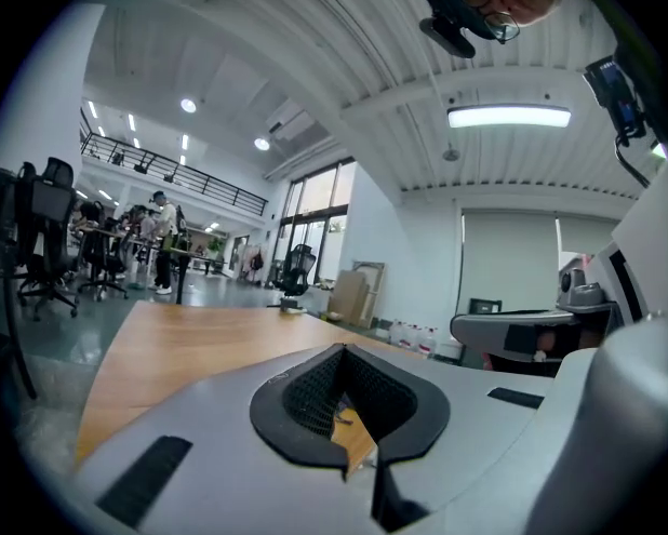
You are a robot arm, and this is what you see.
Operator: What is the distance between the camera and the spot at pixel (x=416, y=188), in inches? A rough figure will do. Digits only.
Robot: 104
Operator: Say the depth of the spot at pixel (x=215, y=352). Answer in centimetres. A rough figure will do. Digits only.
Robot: 41
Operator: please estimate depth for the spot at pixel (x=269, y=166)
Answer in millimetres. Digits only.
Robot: 5881
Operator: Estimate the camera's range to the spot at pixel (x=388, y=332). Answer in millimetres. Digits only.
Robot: 2562
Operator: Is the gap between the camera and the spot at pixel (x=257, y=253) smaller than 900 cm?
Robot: yep
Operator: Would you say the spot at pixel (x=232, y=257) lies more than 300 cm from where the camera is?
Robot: yep
